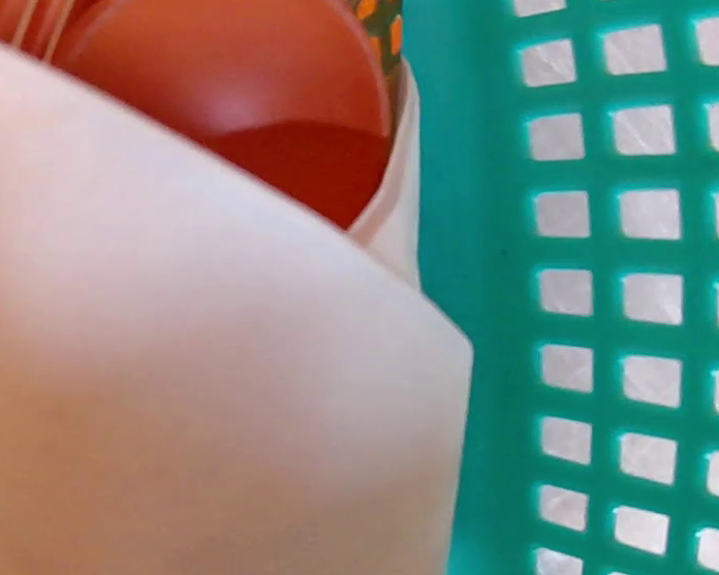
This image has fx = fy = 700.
<question>Distance from camera to the surface at (575, 189): does it exceed 20 centimeters?
A) Yes
B) No</question>
<answer>B</answer>
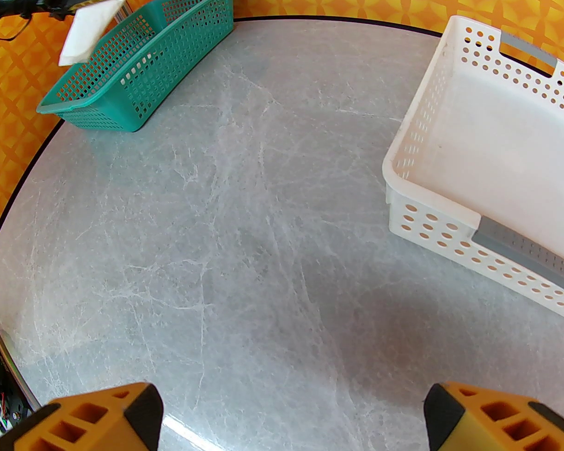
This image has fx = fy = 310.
<question>Distance from camera to the surface at (184, 52): does it exceed 70 centimeters?
A) Yes
B) No</question>
<answer>B</answer>
